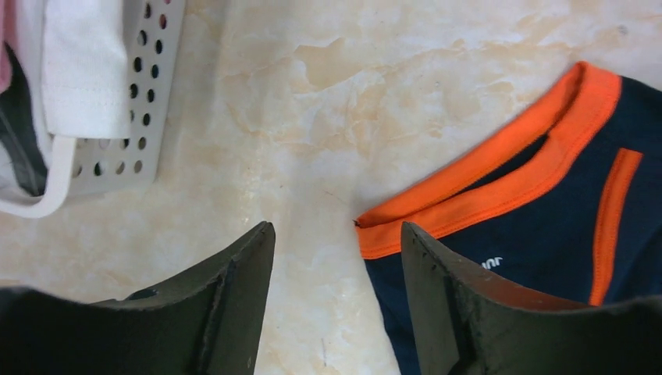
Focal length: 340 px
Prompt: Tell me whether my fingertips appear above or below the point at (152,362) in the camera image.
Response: above

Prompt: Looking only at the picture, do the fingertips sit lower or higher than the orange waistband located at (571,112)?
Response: lower

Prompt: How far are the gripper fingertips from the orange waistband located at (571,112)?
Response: 148 mm

